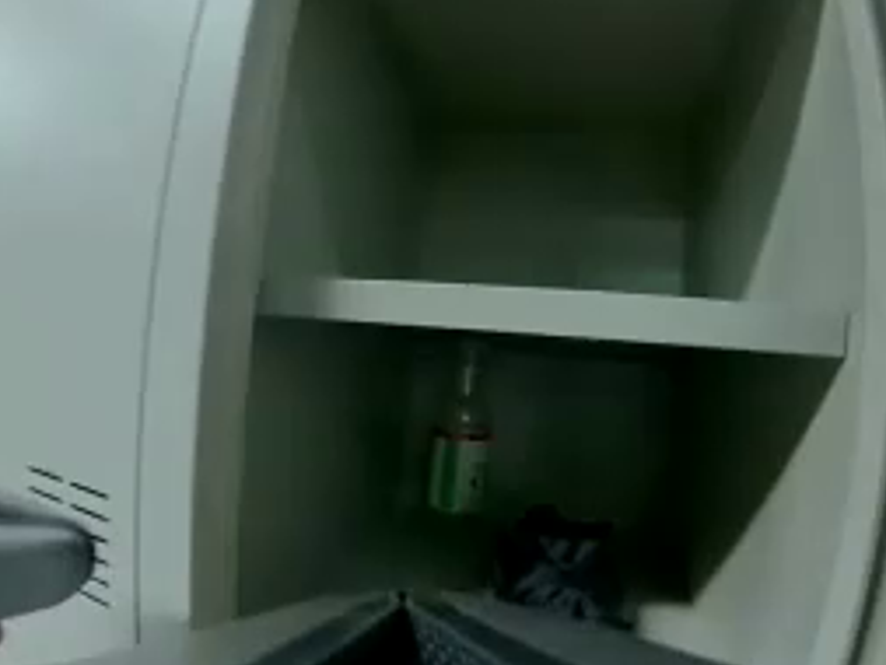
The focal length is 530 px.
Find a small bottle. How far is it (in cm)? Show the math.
Location: (464, 435)
Edges: (458, 376), (458, 512)
Span in the image = 512 - 376 = 136 px
Actual span: about 13.7 cm
Depth = focal length * actual span / span in the image = 530 * 13.7 / 136 = 53.4 cm
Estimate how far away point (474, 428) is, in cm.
51.8
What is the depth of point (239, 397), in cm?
22.4
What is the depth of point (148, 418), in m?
0.207
